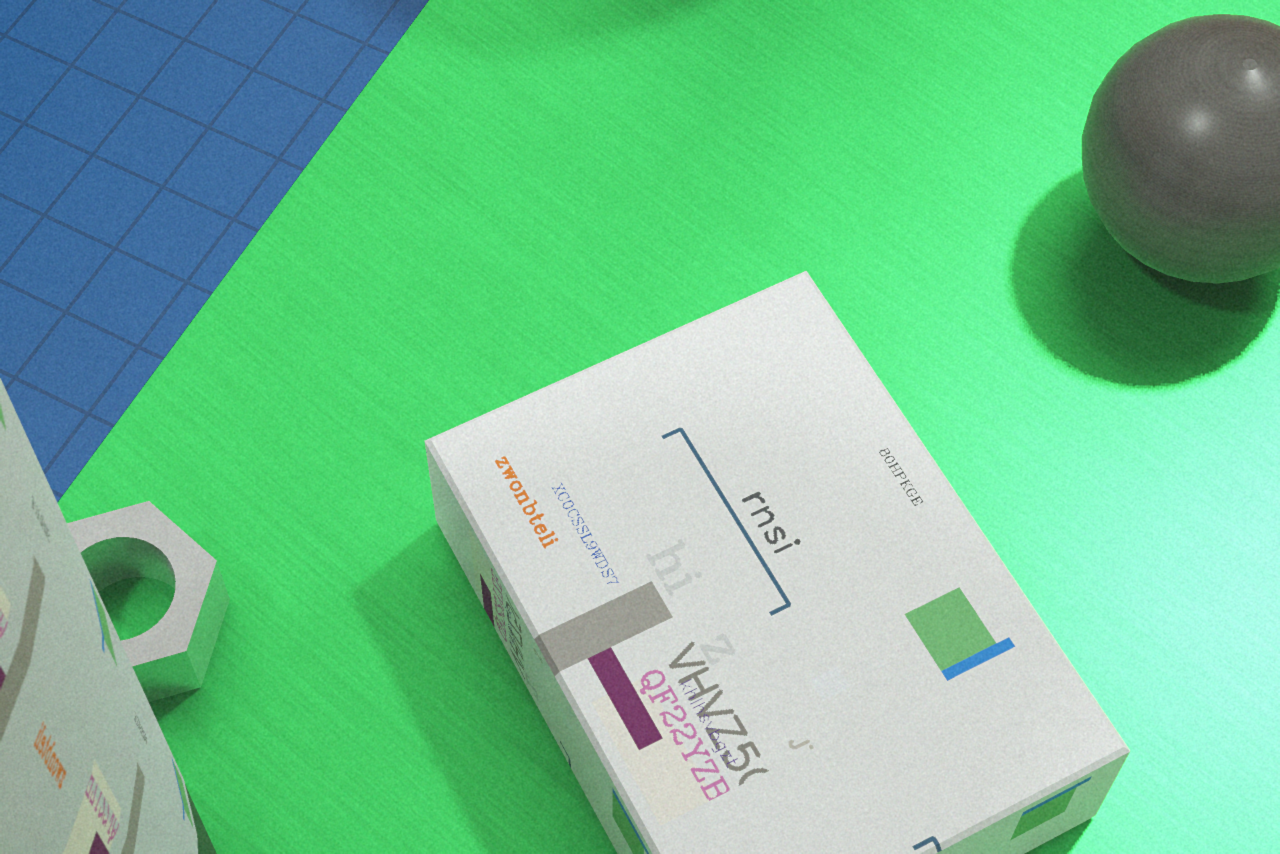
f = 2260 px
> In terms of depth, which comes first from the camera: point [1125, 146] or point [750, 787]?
Point [750, 787].
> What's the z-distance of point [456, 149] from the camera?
38.7 cm.
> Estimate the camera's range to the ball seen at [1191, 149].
34.3 cm.
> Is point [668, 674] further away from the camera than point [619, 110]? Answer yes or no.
No.
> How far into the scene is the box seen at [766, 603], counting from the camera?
31.6 cm.
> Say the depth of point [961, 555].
32.0 cm.
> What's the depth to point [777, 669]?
31.1 cm.
